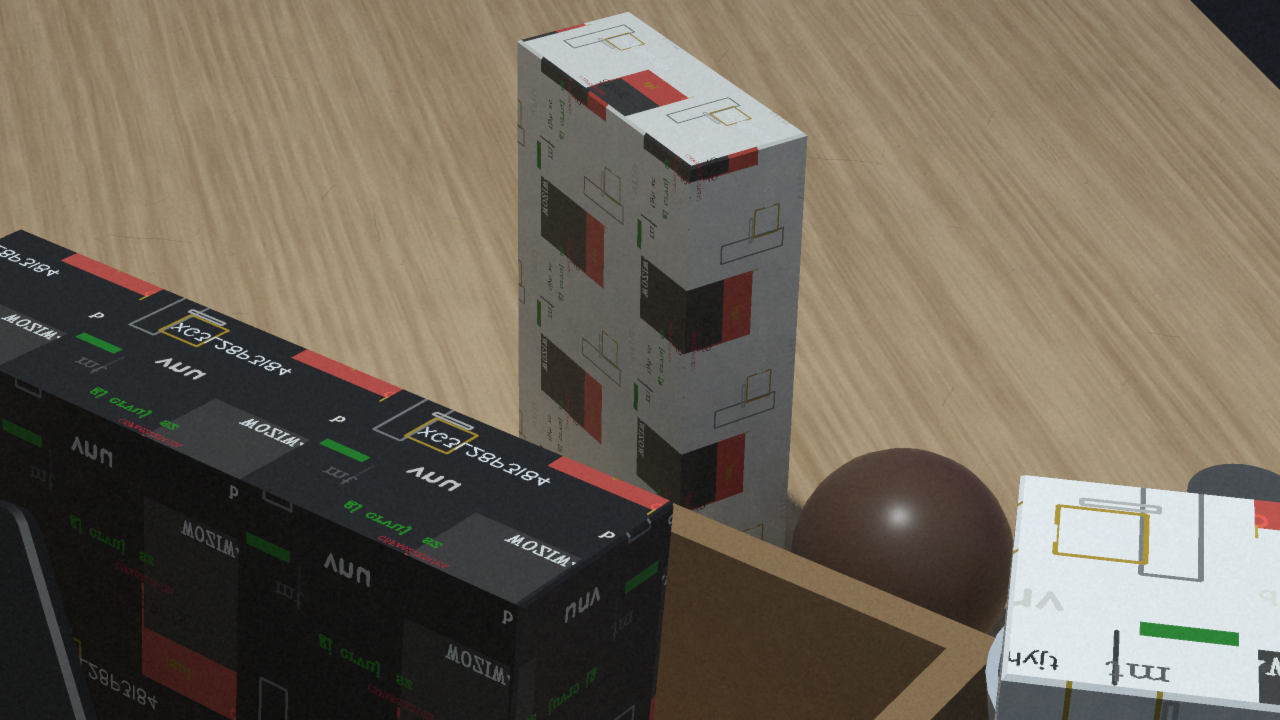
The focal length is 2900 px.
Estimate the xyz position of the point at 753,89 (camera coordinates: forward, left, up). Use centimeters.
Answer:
(119.7, -4.7, 11.2)

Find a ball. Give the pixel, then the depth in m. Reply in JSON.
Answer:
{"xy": [913, 533], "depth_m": 0.832}

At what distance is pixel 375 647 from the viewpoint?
0.63 m

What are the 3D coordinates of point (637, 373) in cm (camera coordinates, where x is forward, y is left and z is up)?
(85.7, 0.1, -0.4)

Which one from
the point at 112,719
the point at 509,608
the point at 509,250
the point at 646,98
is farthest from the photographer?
the point at 509,250

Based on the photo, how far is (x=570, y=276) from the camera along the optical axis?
0.88 m

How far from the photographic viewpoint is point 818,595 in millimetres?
780

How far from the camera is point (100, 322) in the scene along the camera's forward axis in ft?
2.28

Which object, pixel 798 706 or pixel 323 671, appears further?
pixel 798 706

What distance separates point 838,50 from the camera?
1.23 metres

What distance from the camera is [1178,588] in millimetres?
458

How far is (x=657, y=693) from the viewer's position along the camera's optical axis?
32.89 inches

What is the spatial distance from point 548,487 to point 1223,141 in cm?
59.5

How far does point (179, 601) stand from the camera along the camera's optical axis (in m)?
0.66

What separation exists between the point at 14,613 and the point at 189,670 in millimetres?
43

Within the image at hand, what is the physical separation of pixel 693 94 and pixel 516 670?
27.3 centimetres

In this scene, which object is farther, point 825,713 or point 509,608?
point 825,713

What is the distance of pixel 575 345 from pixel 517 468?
241mm
